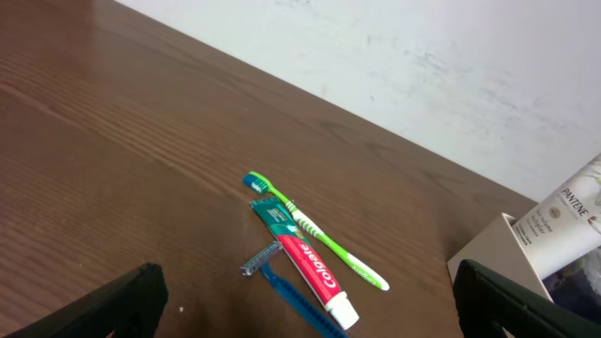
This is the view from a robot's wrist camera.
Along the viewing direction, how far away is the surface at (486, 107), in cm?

I'd estimate 53.6 centimetres.

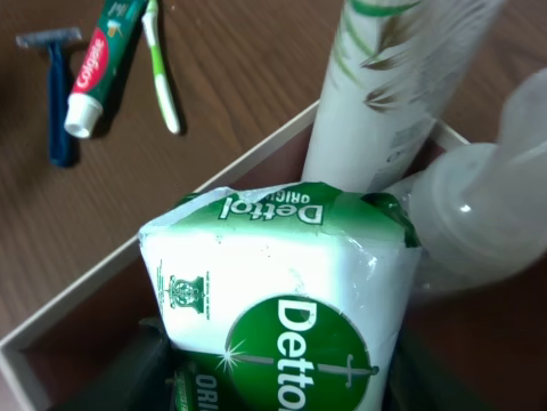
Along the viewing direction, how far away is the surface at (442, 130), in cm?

I'd estimate 16.7 centimetres.

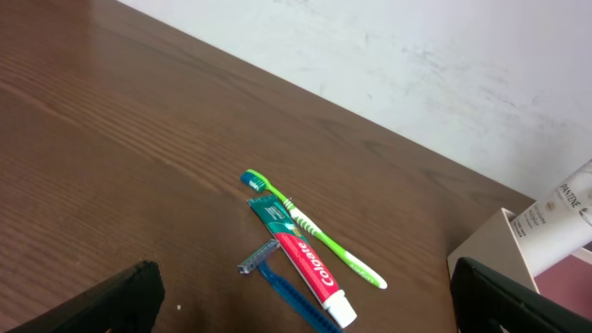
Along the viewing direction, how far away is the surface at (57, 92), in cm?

I'd estimate 33.9 centimetres.

